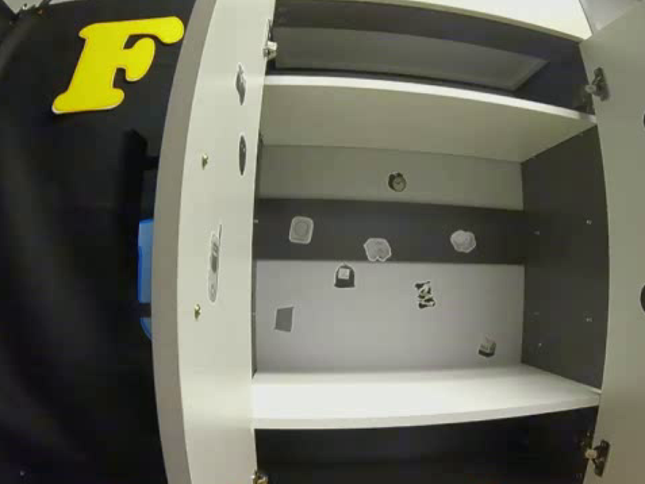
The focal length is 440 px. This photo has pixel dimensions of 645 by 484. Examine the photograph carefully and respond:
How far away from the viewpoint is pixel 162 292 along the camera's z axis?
0.210m

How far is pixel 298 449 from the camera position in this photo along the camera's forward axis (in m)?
0.677

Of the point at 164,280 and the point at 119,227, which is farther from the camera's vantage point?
the point at 119,227

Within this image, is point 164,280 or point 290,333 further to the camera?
point 290,333

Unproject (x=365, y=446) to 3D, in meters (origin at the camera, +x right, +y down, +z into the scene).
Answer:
(0.073, 0.408, 0.679)

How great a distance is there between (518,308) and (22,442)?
3.591ft

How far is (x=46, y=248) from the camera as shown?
77.3cm

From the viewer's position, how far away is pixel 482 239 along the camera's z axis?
2.445 ft

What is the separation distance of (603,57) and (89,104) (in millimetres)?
992

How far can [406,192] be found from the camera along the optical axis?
29.89 inches

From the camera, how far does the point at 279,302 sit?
28.74 inches

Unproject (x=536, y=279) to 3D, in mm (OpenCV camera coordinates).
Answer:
(372, 66, 686)

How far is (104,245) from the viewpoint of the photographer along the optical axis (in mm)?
786

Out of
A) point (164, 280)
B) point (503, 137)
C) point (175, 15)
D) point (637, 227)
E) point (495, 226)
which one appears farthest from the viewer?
point (175, 15)

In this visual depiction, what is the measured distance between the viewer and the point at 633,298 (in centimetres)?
43.0

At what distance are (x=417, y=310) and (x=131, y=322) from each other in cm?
53.7

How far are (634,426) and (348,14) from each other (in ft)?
2.491

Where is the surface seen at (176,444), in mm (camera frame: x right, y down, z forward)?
(-81, 119, 197)

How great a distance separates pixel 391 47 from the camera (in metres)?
0.678

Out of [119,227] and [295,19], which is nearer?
[295,19]

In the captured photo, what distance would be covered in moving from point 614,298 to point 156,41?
108.2 centimetres

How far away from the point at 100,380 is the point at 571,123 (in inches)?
38.63

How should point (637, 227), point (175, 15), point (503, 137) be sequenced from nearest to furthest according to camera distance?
point (637, 227)
point (503, 137)
point (175, 15)
